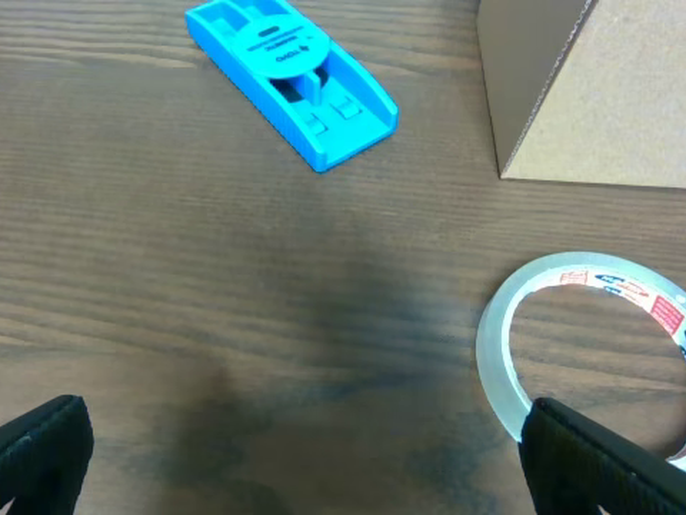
### If we only count the gripper's forward direction, how far is the box at (620, 76) from the fingertips? Tell me briefly.
About 11.5 cm along the axis.

### How far does the tape roll at (599, 271) sit from the gripper fingertips? Tell me briefly.
Estimated at 16.4 cm.

### Is the box at (620, 76) on the left or right of the gripper as seen in the photo? Tell me briefly.
Easy: right.

### The box at (620, 76): does the gripper go up or down in its camera picture to point straight at it? Answer in a sentence.
Shift up, then it points at the box at (620, 76).

